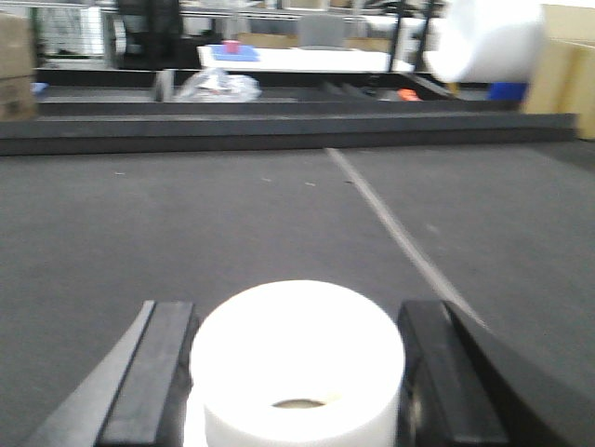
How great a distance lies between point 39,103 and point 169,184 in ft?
1.49

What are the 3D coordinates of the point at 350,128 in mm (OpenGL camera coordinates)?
(132, 199, -1146)

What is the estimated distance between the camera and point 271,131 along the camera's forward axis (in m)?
1.12

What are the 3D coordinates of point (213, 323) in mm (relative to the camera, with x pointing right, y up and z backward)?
(-26, -35, -141)

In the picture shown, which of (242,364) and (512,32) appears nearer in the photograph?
(242,364)

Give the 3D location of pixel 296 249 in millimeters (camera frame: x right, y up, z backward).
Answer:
(-3, -66, -736)

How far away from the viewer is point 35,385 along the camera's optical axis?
48.1 cm

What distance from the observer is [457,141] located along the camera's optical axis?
1239mm

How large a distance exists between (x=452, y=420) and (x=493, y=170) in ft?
3.58

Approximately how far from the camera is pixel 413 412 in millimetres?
97

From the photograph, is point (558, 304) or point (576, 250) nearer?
point (558, 304)

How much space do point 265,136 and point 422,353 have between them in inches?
41.43

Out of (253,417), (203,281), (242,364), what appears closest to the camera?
(253,417)

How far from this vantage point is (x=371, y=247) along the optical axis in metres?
0.75

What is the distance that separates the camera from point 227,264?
68.8 cm

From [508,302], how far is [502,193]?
37.6 cm

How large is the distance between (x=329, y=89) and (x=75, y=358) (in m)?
1.44

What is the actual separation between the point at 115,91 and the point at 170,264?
115.6 centimetres

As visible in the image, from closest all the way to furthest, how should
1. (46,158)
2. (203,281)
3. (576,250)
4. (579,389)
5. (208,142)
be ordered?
(579,389), (203,281), (576,250), (46,158), (208,142)

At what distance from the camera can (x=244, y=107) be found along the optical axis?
1.30m

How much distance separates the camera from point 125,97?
1555 millimetres

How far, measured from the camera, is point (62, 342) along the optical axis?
53.5 centimetres

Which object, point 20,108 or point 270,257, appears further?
point 20,108
